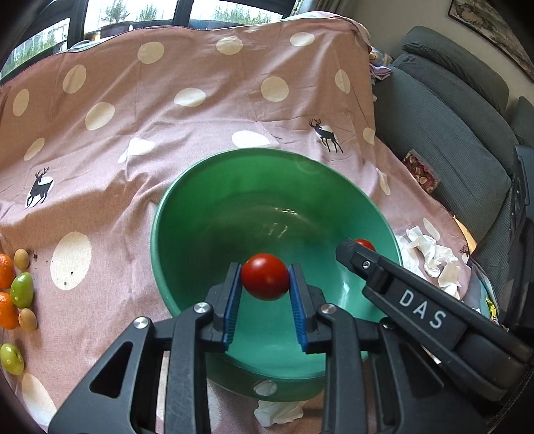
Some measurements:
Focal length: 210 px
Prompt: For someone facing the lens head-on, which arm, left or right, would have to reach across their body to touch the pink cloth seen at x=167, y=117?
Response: left

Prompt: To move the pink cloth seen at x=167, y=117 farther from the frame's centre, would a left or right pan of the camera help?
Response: right

